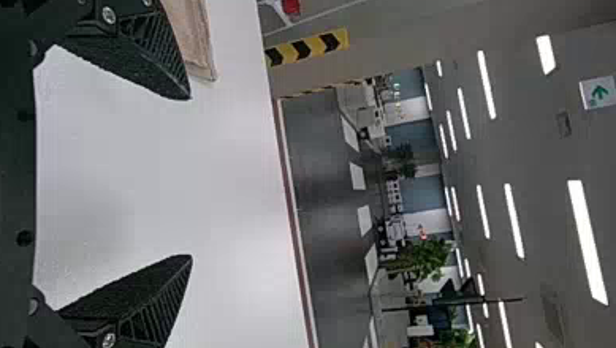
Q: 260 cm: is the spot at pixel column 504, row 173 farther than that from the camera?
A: Yes
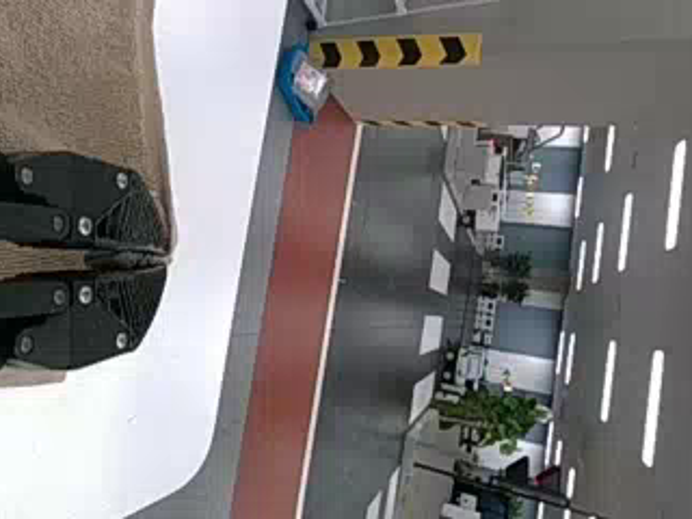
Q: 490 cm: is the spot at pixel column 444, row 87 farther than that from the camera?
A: No
